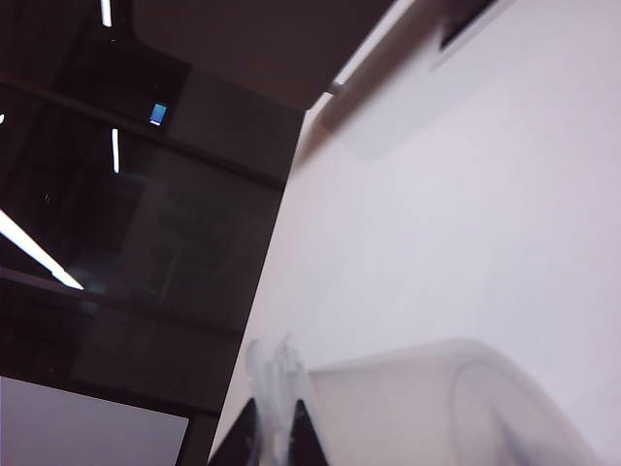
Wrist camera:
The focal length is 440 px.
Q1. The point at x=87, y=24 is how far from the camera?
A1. 3.2 m.

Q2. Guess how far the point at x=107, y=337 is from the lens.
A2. 2.7 m.

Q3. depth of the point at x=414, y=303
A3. 0.3 m.

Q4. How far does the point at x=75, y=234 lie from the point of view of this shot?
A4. 2.8 m.

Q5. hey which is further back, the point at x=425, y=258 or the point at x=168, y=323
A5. The point at x=168, y=323.

